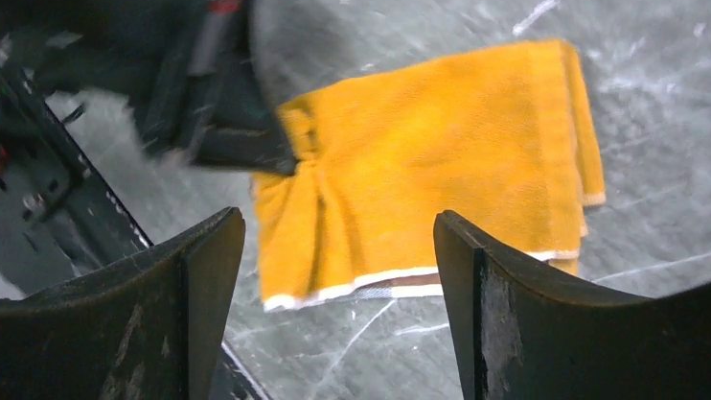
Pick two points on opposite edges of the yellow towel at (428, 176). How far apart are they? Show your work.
Physical span ≈ 20.8 cm
Endpoints: (255, 203), (598, 150)
Apparent span = √((598 − 255)² + (203 − 150)²) = 347 px
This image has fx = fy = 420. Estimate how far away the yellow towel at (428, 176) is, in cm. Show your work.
Distance from the camera = focal length × physical span / apparent span = 420 × 20.8 / 347 = 25.2 cm
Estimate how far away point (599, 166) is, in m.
0.240
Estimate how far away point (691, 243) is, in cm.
24.2
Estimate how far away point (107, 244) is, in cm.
32.0
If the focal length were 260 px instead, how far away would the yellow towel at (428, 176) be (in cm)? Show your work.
Distance from the camera = focal length × physical span / apparent span = 260 × 20.8 / 347 = 15.6 cm
